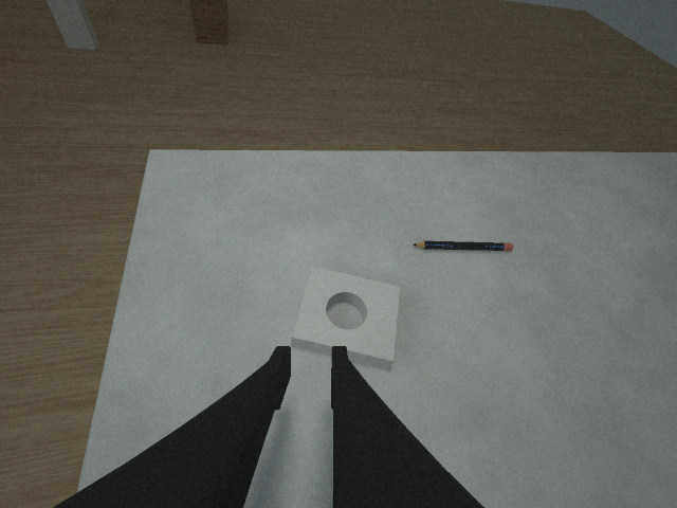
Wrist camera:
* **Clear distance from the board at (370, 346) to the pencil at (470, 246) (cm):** 5 cm
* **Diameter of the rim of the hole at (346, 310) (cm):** 3 cm
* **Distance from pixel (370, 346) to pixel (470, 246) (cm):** 14 cm
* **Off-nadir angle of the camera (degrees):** 38°
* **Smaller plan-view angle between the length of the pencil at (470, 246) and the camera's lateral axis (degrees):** 5°
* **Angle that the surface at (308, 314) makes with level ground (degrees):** 0°
